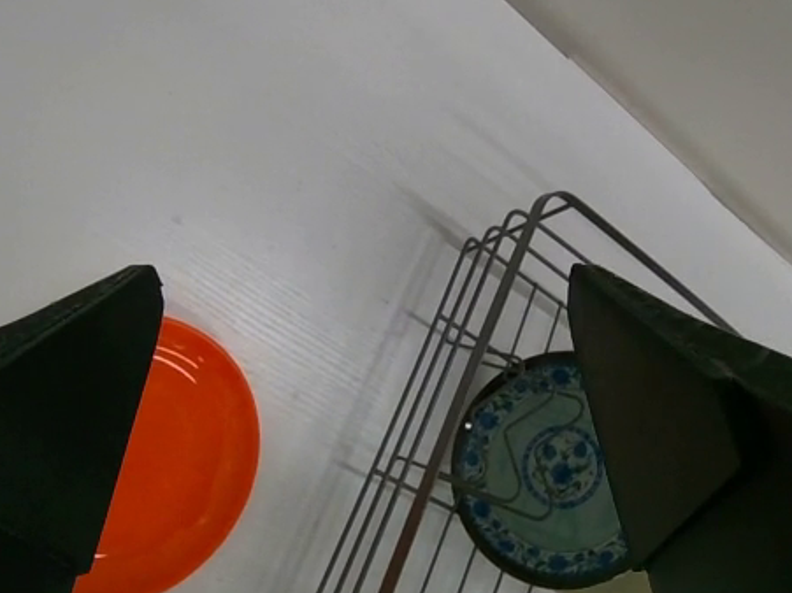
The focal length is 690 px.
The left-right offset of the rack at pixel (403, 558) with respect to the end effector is 0.015 meters to the right.
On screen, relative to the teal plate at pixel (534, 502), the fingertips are higher.
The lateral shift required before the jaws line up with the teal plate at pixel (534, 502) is 0.100 meters to the right.
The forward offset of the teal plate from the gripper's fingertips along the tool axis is 0.044 meters.
